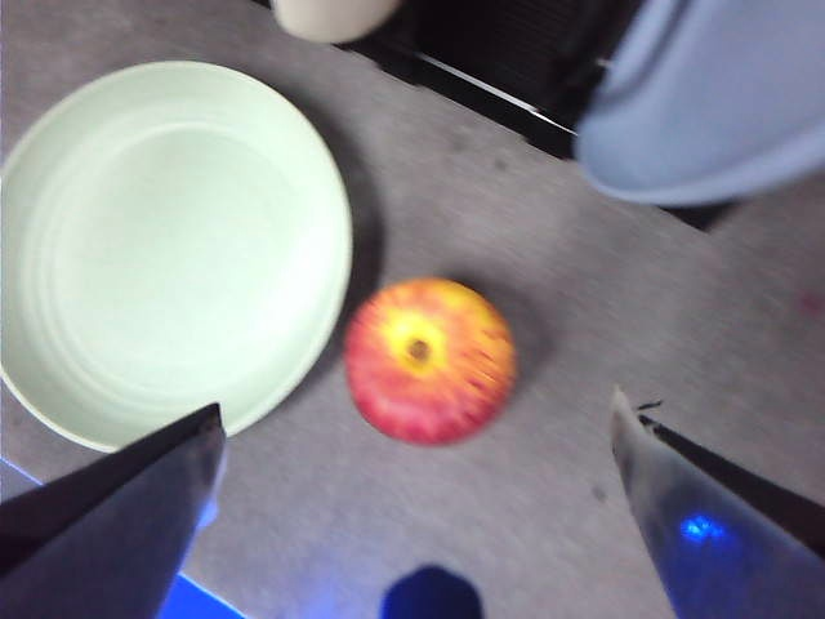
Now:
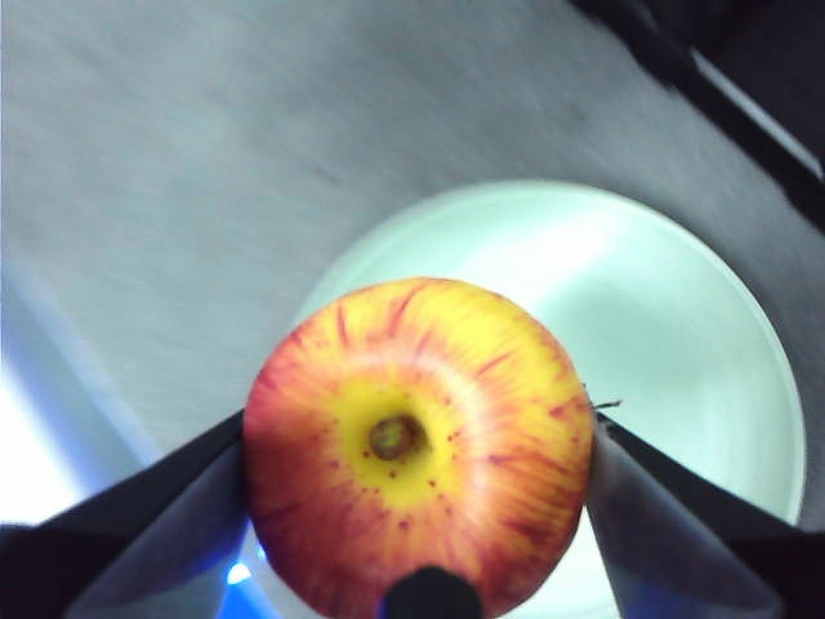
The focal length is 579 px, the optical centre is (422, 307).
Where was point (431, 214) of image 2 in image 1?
[60, 124]
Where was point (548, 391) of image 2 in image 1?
moved
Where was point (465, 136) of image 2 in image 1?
[91, 68]
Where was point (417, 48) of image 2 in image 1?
[42, 20]
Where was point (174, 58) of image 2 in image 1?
out of view
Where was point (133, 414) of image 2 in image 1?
out of view
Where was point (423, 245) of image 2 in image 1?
[63, 150]
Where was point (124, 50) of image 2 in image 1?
out of view
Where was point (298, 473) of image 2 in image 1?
moved
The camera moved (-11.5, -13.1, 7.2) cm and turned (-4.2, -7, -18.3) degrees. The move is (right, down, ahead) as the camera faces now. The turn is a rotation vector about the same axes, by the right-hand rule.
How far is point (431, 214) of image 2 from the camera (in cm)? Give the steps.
Same point in image 1: (60, 124)
Lens distortion: small
Without the rotation = (60, 124) rotated by (4.2, 7, 18.3) degrees = (219, -3)
Disparity in y = -3 - 214 = -217 px
Pixels from centre = -3 - 307 = -310 px
Depth = (focal length × move down - pixels from centre × move ahead) / disparity = (579 × (-13.1) - (-310) × 7.2) / (-217) = (-7584.9 - (-2232)) / (-217) = -5352.9 / (-217) = 24.7 cm
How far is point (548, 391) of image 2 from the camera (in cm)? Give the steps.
Same point in image 1: it moved, so can't triangulate
Depth ≈ 10.5 cm
